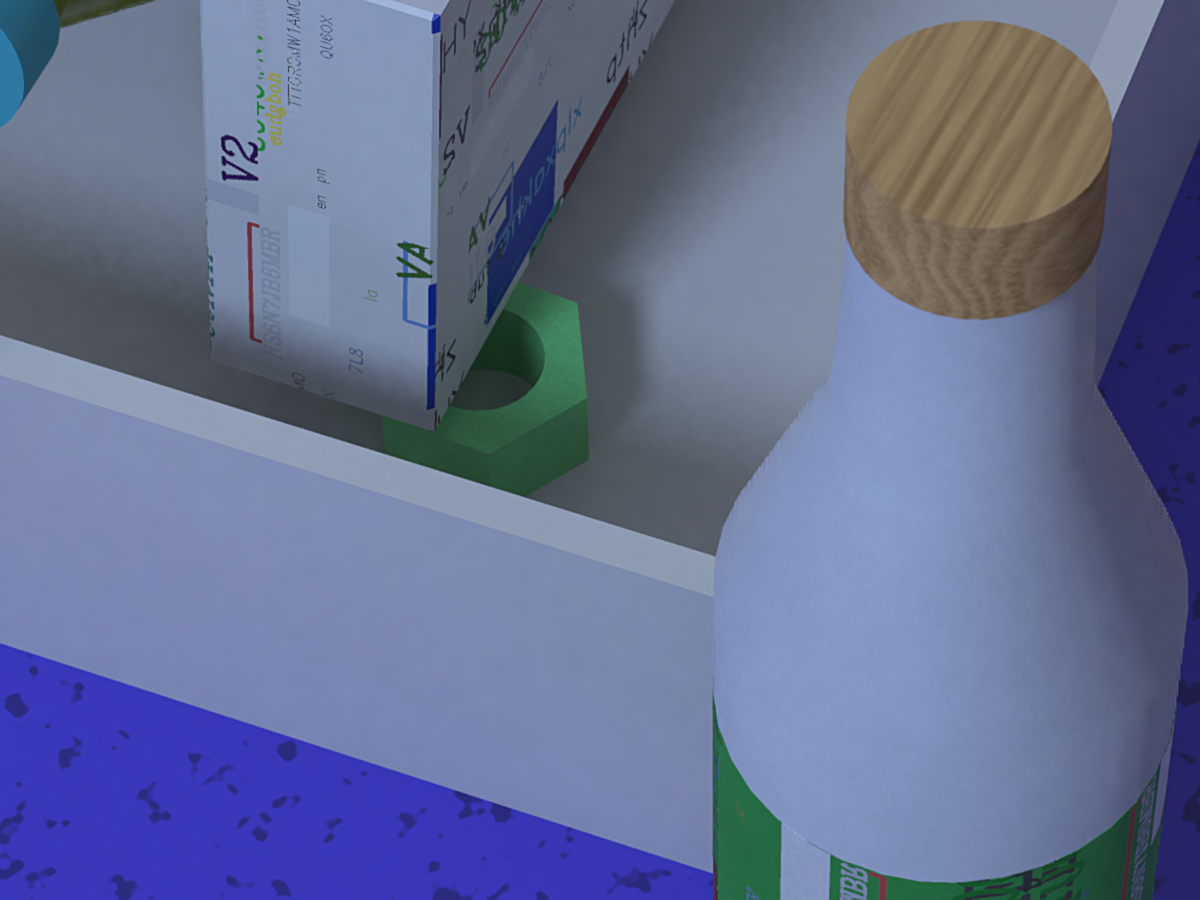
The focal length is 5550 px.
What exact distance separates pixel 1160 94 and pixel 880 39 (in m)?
0.08

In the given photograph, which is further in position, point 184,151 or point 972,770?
point 184,151

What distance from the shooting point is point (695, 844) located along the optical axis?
32.76 inches

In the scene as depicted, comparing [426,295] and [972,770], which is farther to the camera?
[426,295]

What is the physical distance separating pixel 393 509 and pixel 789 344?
0.395ft

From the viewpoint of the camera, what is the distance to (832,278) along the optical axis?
898 millimetres

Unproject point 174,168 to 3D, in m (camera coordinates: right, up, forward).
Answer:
(-0.070, 0.046, 0.913)

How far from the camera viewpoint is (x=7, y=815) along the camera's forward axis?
0.84 m

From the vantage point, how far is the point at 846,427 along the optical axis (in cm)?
66.1

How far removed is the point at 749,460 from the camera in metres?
0.88

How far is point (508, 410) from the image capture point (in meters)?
0.86

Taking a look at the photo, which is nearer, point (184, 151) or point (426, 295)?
point (426, 295)

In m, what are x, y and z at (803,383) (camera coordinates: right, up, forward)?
(0.032, 0.011, 0.886)

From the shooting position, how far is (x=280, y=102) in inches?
32.03

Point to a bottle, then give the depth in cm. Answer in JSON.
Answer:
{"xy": [953, 527], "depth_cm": 66.1}

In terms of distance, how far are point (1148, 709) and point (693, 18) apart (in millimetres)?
266

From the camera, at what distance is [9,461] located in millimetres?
819

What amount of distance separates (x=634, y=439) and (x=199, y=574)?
3.47 inches
